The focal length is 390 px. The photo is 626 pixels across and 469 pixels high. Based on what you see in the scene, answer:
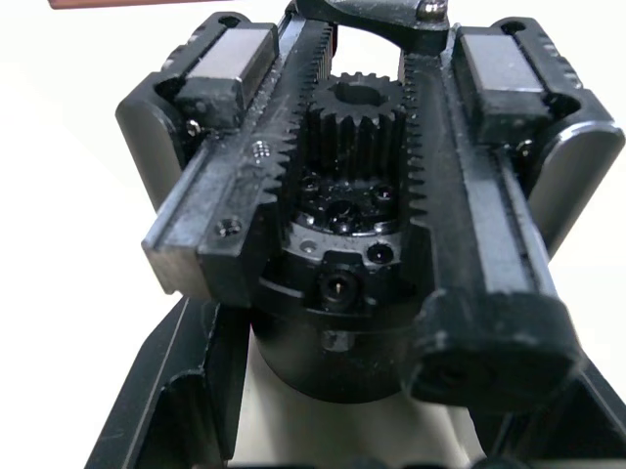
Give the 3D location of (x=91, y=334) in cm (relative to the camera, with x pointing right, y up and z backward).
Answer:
(-5.6, -2.6, -9.8)

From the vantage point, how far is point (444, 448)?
8.1 cm

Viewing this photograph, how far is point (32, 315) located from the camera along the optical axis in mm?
104

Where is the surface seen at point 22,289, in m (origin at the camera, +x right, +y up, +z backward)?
(-0.083, -0.016, -0.111)

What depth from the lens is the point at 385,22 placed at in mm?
67

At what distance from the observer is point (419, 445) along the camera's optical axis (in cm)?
8.2

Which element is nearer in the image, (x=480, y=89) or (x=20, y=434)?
(x=480, y=89)

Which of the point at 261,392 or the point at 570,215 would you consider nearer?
the point at 570,215

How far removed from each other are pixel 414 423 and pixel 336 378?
0.025 m

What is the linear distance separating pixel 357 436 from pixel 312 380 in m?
0.020

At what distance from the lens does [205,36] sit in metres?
0.063

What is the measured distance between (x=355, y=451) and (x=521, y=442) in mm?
33

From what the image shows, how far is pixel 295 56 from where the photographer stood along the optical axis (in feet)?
0.221

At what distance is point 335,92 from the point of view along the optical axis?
0.064m

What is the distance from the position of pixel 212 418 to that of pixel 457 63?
6.9cm

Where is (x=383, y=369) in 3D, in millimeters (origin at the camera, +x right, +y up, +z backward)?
(13, -26, -73)

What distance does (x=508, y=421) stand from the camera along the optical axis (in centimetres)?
6.6

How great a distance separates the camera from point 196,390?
0.058 metres

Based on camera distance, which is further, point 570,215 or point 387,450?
point 387,450
